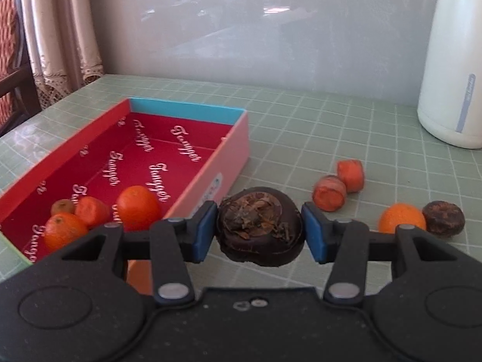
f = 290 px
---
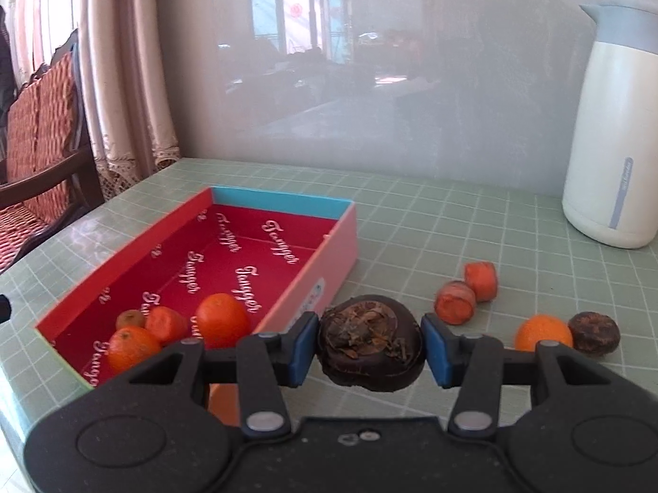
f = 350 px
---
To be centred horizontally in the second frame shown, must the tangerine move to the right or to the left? left
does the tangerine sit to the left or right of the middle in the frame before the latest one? right
